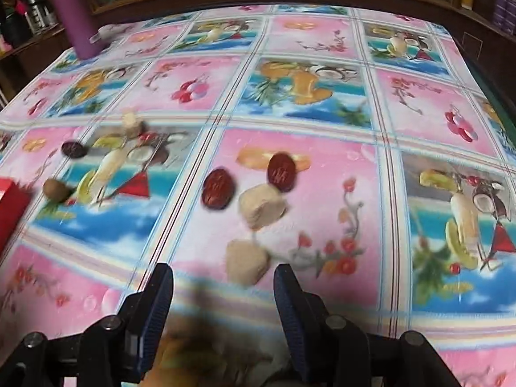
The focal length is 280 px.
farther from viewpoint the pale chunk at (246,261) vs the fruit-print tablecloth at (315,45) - The fruit-print tablecloth.
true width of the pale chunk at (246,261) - 2.5 cm.
